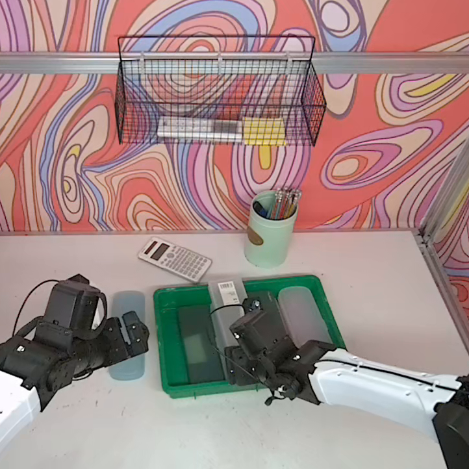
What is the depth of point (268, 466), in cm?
86.0
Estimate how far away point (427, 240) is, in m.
1.273
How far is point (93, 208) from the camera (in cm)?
121.1
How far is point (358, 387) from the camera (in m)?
0.573
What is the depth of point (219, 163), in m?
1.120
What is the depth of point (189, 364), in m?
0.976
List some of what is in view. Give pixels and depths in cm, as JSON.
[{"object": "pens in cup", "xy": [285, 201], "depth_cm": 106.3}, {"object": "pale green pen cup", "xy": [268, 242], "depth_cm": 109.3}, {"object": "clear box in basket", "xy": [220, 128], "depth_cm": 83.6}, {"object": "white calculator", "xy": [188, 264], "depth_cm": 115.0}]
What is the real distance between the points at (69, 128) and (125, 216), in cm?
27.2
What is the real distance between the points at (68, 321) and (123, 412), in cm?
39.2
